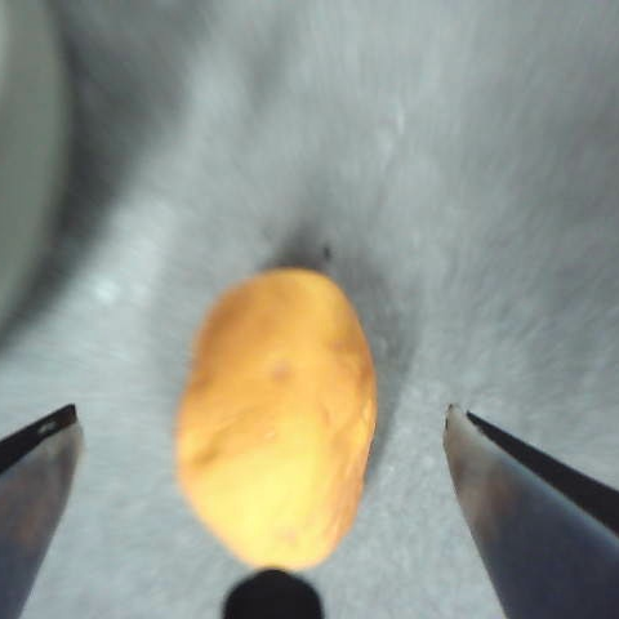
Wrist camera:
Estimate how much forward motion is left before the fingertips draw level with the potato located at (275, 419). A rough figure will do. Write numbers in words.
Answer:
one inch
